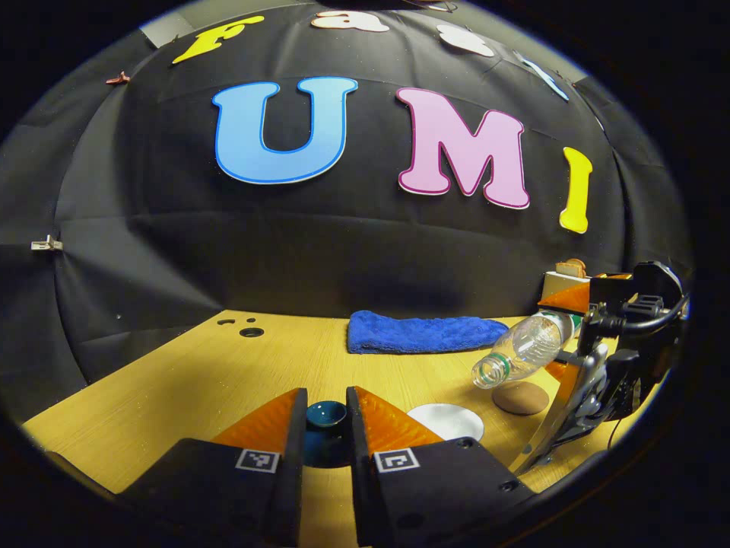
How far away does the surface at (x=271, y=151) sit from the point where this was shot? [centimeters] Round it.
39 cm.
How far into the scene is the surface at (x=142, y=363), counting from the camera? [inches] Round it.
9 in.
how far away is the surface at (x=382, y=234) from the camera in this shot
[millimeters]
486 mm.
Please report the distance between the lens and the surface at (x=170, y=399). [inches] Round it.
7 in.
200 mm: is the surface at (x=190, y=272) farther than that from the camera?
Yes.
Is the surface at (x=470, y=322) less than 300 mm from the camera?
No.
